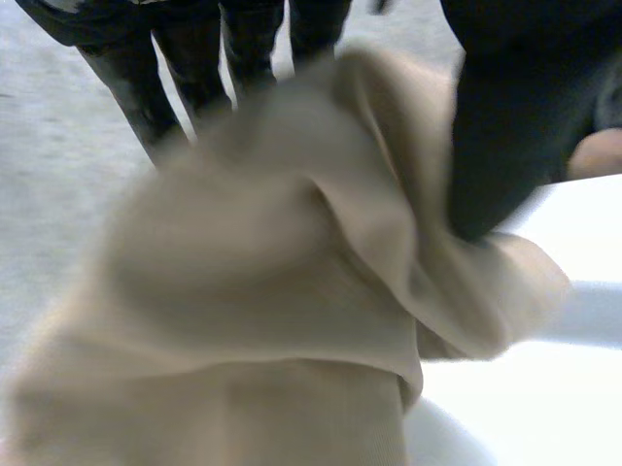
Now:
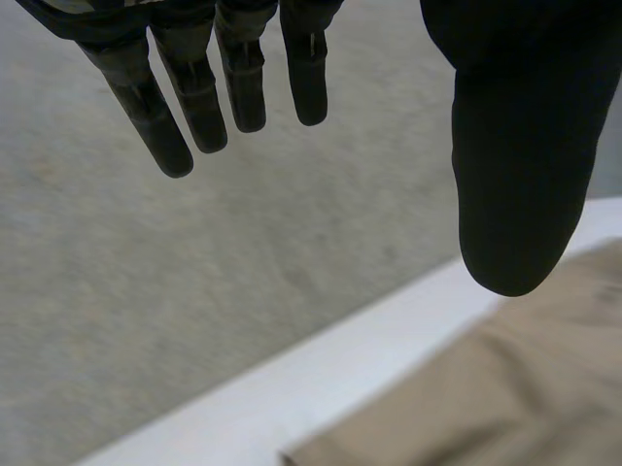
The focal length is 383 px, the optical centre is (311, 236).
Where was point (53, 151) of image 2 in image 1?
out of view
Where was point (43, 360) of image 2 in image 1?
out of view
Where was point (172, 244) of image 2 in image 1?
out of view
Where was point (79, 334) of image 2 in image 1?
out of view
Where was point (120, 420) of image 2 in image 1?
out of view
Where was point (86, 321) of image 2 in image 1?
out of view
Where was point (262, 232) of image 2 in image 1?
[34, 261]
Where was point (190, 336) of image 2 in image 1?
out of view
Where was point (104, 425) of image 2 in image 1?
out of view
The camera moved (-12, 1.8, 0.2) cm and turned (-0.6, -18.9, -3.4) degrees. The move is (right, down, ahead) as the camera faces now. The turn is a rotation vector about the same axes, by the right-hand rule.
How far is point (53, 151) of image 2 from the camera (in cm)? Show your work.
Same point in image 1: out of view, so can't triangulate
Depth ~ 54.1 cm
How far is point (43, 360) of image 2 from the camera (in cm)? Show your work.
Same point in image 1: out of view, so can't triangulate
Depth ~ 53.4 cm
